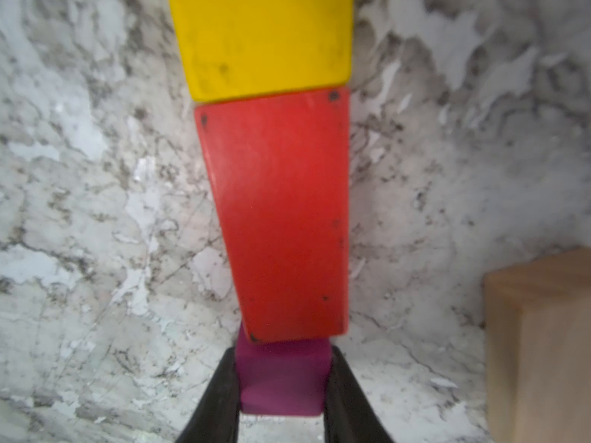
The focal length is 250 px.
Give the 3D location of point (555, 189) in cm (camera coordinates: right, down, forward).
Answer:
(7.0, -0.8, 7.4)

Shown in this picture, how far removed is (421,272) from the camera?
8.4cm

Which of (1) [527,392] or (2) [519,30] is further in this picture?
(1) [527,392]

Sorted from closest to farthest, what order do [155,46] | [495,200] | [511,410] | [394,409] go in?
[155,46], [495,200], [511,410], [394,409]

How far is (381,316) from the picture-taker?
92 mm

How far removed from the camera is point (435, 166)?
6.9 cm

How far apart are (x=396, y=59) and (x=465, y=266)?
61 mm

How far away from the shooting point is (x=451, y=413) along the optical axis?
0.394 feet

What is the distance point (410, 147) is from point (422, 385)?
9.5 centimetres

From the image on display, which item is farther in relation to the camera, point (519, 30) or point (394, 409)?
point (394, 409)

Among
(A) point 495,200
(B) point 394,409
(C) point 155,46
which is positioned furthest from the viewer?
(B) point 394,409

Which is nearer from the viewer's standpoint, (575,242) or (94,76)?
(94,76)

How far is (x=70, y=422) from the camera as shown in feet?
0.376

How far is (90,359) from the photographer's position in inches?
3.77

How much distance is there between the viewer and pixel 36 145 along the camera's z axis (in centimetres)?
6.0

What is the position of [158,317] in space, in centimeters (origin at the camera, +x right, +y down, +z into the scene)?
(-5.0, 3.2, 8.7)

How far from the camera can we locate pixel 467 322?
0.095m

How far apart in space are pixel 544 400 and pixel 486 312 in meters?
0.033

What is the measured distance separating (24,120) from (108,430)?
0.137m

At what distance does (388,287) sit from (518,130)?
52 millimetres

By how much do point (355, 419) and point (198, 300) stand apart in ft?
0.184

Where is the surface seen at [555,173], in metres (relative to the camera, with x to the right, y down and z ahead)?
(0.068, -0.012, 0.072)

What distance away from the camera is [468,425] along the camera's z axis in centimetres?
12.4
